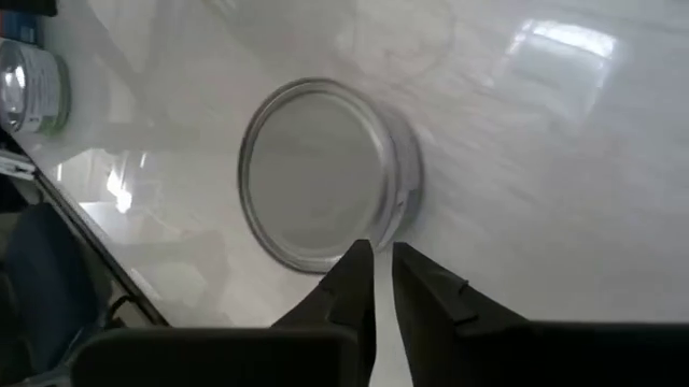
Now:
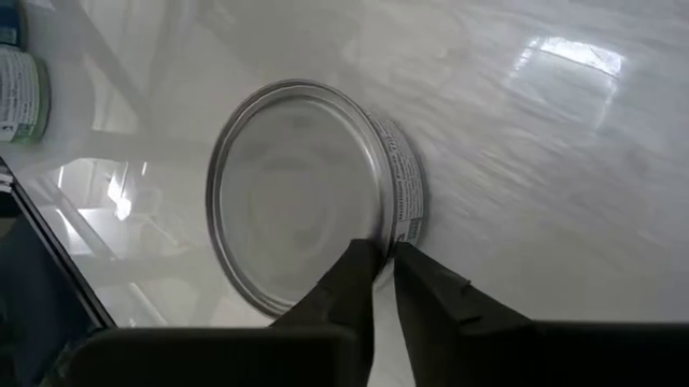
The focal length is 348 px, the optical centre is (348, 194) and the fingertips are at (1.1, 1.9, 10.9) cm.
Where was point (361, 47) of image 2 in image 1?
[356, 38]
